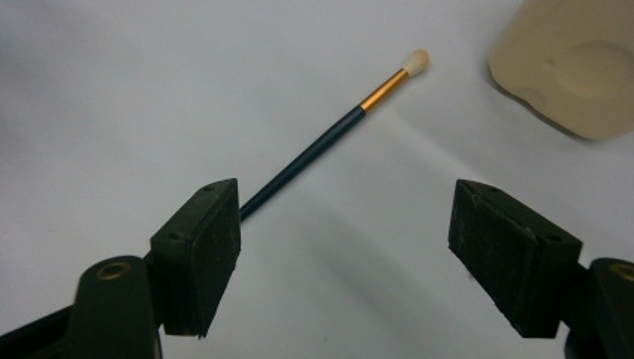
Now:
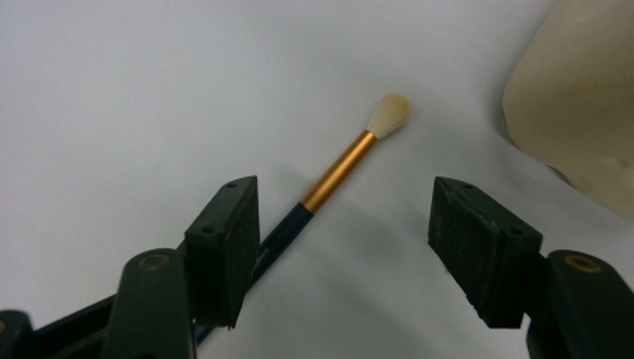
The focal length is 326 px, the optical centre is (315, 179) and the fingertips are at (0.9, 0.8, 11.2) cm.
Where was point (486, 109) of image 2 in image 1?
[478, 68]
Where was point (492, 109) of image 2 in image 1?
[482, 67]
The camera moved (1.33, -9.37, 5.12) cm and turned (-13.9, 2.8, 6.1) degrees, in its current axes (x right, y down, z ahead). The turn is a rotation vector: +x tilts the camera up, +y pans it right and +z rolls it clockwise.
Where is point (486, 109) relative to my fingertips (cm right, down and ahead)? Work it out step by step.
In image 1: (478, 68)
Lens distortion: small
Corrected for the turn = (478, 68) rotated by (13.9, -2.8, -6.1) degrees = (460, -45)
Disparity in y = -45 - 109 = -154 px
Pixels from centre = -45 - 179 = -224 px
Depth = (focal length * move down - pixels from centre * move ahead) / disparity = (326 * (-9.37) - (-224) * 5.12) / (-154) = (-3054.62 - (-1146.88)) / (-154) = -1907.74 / (-154) = 12.4 cm
Right of the camera = (x - centre x) * depth / focal length = (486 - 315) * 12.4 / 326 = 6.5 cm
Down from the camera = (y - centre y) * depth / focal length = (109 - 179) * 12.4 / 326 = -2.7 cm
From the fingertips = (right, down, depth) - fingertips = (6.5, -2.7, 12.4) - (0.9, 0.8, 11.2) = (5.6, -3.5, 1.2) cm
Between the fingers? no
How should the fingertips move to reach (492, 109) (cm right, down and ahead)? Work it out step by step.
In image 1: (482, 67)
Lens distortion: small
Corrected for the turn = (482, 67) rotated by (13.9, -2.8, -6.1) degrees = (464, -46)
Disparity in y = -46 - 109 = -155 px
Pixels from centre = -46 - 179 = -225 px
Depth = (focal length * move down - pixels from centre * move ahead) / disparity = (326 * (-9.37) - (-225) * 5.12) / (-155) = (-3054.62 - (-1152)) / (-155) = -1902.62 / (-155) = 12.3 cm
Right of the camera = (x - centre x) * depth / focal length = (492 - 315) * 12.3 / 326 = 6.7 cm
Down from the camera = (y - centre y) * depth / focal length = (109 - 179) * 12.3 / 326 = -2.6 cm
From the fingertips = (right, down, depth) - fingertips = (6.7, -2.6, 12.3) - (0.9, 0.8, 11.2) = (5.8, -3.4, 1.1) cm
Between the fingers? no
